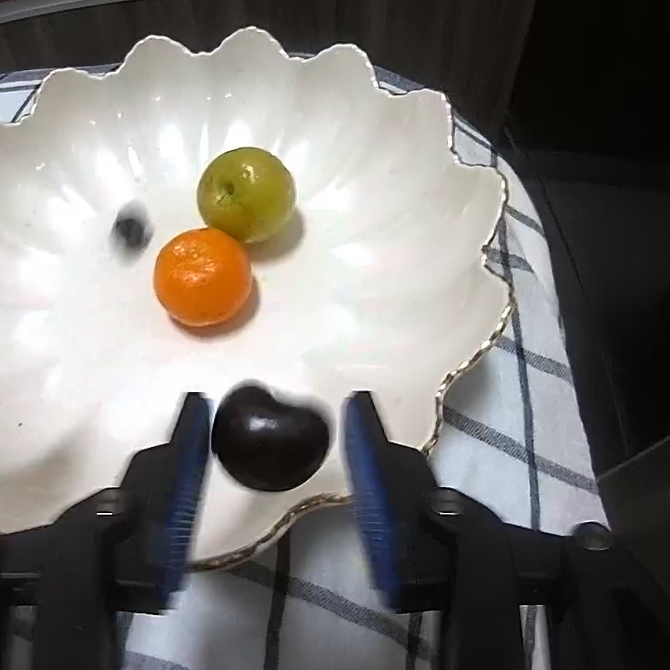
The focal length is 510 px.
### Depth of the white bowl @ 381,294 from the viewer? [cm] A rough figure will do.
23 centimeters from the camera.

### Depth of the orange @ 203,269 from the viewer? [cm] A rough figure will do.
21 centimeters from the camera.

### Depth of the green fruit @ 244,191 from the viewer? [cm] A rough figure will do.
23 centimeters from the camera.

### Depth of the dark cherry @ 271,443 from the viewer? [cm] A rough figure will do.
10 centimeters from the camera.

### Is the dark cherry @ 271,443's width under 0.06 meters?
Yes.

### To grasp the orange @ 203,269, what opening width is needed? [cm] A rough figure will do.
4 centimeters wide.

